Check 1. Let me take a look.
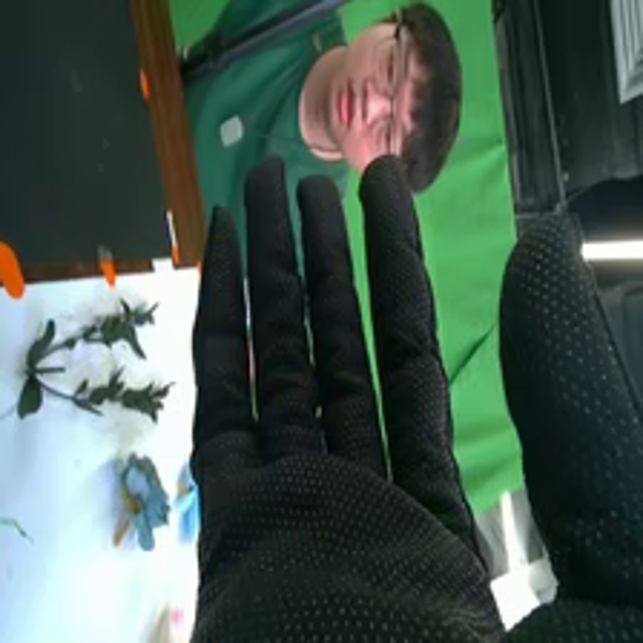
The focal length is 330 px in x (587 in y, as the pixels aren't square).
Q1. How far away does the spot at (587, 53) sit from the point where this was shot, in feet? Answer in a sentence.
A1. Its depth is about 6.7 feet.

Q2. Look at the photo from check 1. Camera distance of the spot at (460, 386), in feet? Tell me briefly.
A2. About 4.7 feet from the camera.

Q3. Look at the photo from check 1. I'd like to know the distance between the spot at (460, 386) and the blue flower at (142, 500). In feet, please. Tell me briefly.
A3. Best guess: 4.6 feet.

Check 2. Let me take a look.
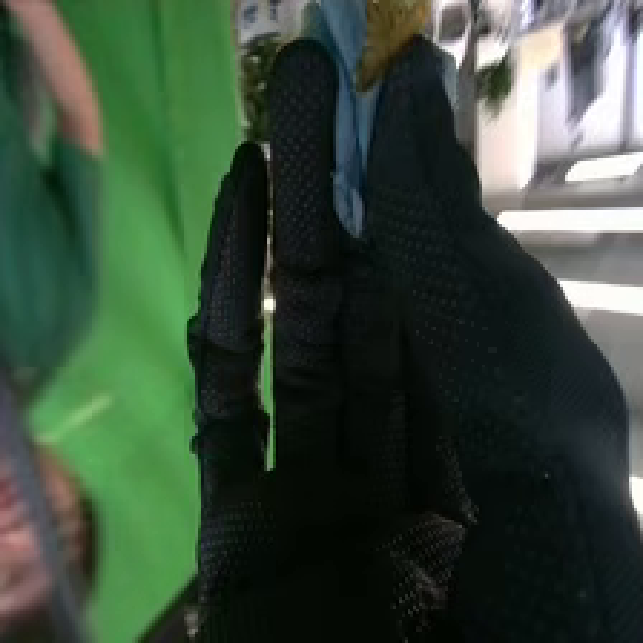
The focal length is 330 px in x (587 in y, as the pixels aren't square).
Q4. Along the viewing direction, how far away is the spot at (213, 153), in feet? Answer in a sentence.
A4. That's 4.1 feet.

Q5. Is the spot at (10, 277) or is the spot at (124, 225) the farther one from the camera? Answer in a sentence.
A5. The more distant is the spot at (124, 225).

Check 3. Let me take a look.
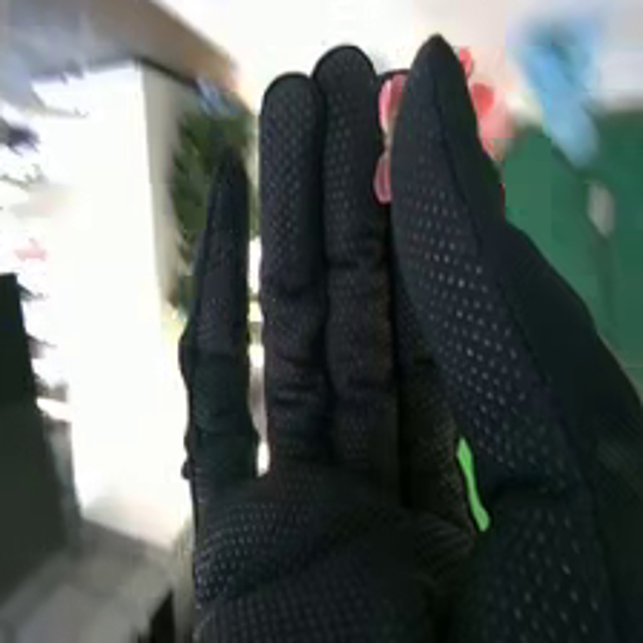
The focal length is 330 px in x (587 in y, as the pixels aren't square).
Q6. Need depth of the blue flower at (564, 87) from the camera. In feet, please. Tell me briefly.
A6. 0.5 feet from the camera.

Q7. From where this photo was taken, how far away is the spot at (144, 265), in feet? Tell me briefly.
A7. 8.6 feet from the camera.

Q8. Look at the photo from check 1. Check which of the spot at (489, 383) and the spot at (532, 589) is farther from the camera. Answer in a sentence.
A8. That would be the spot at (532, 589).

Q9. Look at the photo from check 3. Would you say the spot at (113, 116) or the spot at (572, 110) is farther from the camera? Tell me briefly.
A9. Probably the spot at (113, 116).

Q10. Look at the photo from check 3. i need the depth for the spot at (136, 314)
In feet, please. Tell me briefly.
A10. Approximately 8.9 feet.

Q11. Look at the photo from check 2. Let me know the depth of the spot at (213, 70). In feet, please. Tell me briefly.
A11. Estimated at 4.1 feet.

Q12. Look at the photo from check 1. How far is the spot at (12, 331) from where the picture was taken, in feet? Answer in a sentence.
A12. The depth is 0.6 feet.

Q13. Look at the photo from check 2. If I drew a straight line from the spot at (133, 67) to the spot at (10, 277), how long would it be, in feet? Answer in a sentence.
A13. It comes to 2.2 feet.

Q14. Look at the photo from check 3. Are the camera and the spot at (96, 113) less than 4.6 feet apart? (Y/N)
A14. N

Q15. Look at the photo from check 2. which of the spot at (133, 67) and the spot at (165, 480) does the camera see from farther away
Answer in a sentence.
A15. The spot at (165, 480) is more distant.

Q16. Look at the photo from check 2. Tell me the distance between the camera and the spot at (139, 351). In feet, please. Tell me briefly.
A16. Maybe 3.7 feet.

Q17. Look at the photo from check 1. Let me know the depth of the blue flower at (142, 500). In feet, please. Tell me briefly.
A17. Roughly 0.8 feet from the viewpoint.

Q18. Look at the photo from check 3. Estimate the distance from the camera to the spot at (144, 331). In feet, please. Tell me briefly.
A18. Looks like 8.8 feet.

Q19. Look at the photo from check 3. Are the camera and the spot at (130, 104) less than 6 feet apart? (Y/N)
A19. N

